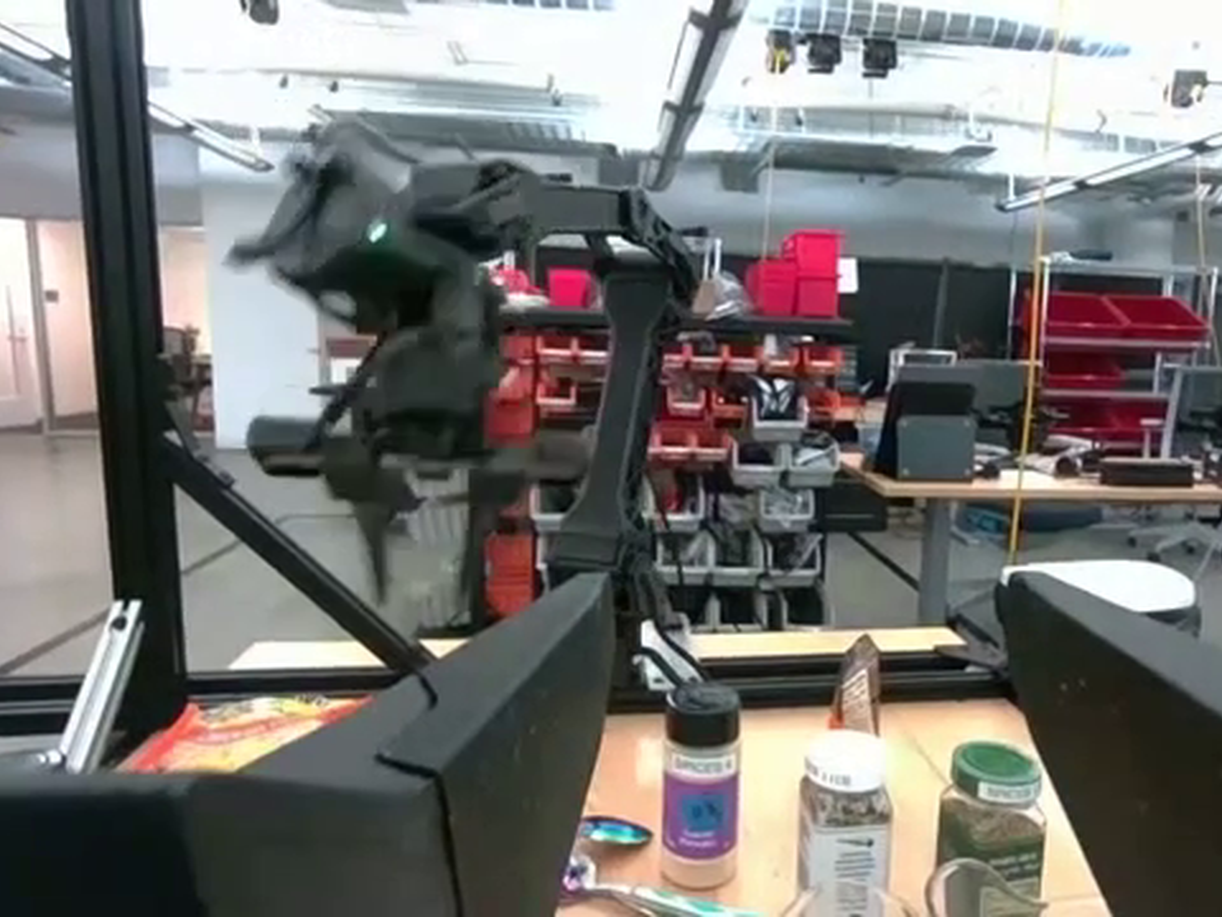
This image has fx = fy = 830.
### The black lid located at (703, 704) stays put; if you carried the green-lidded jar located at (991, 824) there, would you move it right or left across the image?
Left

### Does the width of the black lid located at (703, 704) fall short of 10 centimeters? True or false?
True

